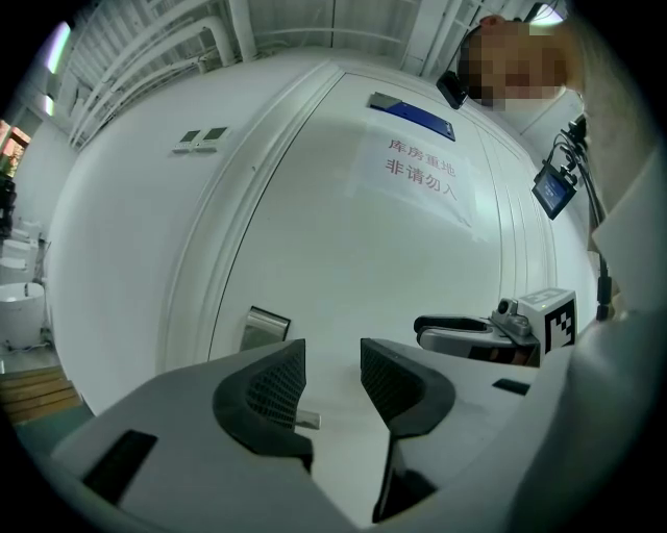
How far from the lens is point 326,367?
23.2cm

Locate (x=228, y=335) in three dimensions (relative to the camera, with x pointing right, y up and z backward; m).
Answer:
(-0.176, -0.120, -0.229)

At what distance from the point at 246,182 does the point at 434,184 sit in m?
0.393

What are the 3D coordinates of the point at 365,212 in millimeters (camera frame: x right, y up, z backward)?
(60, 96, -274)

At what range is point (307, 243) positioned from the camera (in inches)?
10.29

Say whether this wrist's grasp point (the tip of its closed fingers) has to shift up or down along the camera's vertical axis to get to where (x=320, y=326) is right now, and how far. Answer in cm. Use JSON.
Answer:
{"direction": "down", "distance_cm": 4.4}

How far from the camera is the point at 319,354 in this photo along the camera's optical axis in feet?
0.770

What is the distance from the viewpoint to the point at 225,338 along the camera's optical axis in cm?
22.7

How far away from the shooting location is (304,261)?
0.256 m

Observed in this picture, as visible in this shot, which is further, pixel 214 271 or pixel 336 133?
pixel 336 133

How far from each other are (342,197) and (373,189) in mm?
64

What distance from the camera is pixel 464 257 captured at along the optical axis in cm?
26.9

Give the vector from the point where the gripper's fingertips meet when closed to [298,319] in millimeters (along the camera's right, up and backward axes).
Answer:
(-61, -33, -132)

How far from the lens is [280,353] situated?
0.073 m

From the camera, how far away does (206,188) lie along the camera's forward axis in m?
0.240

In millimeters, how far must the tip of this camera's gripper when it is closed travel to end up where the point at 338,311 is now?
138

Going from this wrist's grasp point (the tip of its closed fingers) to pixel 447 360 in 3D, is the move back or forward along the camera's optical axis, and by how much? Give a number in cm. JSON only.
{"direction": "back", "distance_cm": 5.7}

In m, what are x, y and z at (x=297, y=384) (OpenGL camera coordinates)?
(-0.021, -0.072, -0.081)

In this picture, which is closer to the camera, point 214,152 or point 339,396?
point 339,396

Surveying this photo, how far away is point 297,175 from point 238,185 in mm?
117

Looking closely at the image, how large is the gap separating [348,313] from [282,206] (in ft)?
0.721

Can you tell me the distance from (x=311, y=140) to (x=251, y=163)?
14.3cm

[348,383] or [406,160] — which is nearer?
[348,383]

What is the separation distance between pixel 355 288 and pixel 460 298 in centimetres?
21.4

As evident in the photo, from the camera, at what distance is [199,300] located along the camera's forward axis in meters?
0.227
